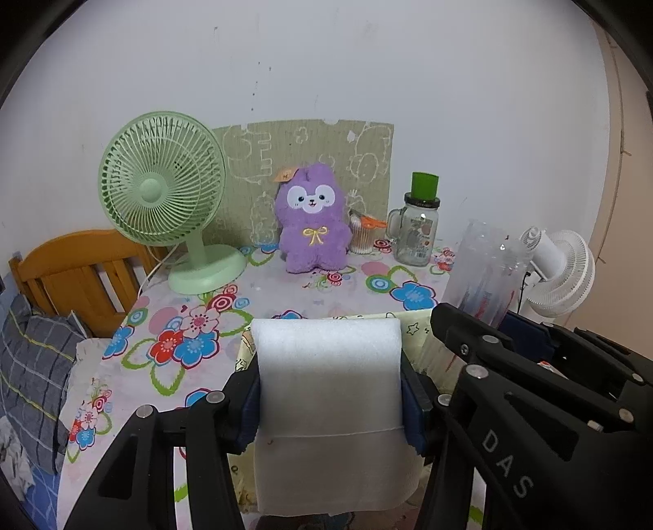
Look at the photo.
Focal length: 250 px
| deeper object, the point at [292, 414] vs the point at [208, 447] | the point at [292, 414] |
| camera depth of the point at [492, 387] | 2.0 inches |
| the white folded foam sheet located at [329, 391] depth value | 3.5 inches |
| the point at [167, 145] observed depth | 9.7 inches |
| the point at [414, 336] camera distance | 9.6 inches |
